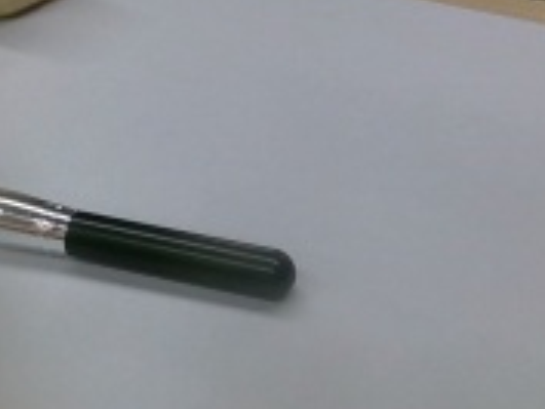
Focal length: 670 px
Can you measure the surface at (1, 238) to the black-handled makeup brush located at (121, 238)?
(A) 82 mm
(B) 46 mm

B

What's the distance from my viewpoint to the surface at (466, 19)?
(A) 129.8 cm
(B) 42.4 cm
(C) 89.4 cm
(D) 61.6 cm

B

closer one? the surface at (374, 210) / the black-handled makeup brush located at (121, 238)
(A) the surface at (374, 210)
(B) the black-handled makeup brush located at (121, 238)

B

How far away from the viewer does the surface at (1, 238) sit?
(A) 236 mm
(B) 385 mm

A

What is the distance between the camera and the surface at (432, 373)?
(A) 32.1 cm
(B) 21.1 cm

B

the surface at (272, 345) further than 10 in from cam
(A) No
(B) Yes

A

